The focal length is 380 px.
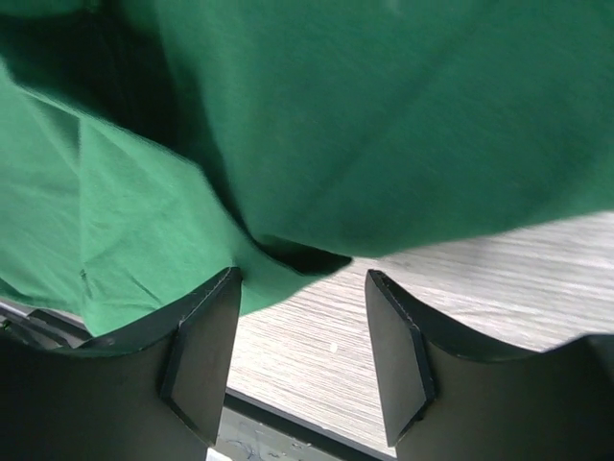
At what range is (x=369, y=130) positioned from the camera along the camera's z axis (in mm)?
101

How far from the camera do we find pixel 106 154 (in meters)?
0.153

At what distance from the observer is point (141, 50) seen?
0.129m

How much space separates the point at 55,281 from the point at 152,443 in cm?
33.9

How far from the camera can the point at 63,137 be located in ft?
0.617

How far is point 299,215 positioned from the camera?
0.380 feet

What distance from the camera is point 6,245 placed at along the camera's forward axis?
0.349 m

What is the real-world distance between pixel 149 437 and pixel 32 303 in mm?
397

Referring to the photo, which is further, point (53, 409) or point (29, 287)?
point (29, 287)

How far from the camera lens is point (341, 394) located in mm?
231

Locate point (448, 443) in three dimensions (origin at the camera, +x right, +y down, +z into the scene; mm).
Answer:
(26, 40, 69)

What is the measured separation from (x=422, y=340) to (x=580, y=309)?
0.277ft

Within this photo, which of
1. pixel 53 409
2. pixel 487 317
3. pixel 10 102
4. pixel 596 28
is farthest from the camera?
pixel 10 102

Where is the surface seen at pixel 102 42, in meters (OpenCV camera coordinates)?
(-0.069, -0.063, 0.124)

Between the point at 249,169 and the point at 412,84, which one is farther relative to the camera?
the point at 249,169

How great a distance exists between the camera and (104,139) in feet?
0.485

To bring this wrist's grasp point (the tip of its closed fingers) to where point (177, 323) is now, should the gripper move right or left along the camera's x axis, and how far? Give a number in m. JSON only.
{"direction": "left", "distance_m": 0.028}

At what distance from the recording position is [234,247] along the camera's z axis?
13.4 centimetres

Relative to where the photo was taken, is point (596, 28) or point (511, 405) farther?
point (596, 28)

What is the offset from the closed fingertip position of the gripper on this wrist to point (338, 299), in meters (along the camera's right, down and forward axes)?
(0.017, 0.015, 0.033)

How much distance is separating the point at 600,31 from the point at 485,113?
0.086ft

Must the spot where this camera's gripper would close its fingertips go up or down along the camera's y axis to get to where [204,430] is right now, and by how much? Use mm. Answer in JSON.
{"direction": "down", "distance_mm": 35}

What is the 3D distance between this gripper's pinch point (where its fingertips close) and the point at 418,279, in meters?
0.048

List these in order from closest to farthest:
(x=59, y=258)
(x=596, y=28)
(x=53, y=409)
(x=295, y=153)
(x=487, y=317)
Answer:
1. (x=53, y=409)
2. (x=596, y=28)
3. (x=295, y=153)
4. (x=487, y=317)
5. (x=59, y=258)

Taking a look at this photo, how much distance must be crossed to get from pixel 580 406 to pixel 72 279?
1.200 ft

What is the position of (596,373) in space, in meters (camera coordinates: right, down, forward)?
(0.028, 0.014, 0.036)

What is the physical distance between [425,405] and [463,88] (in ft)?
0.240
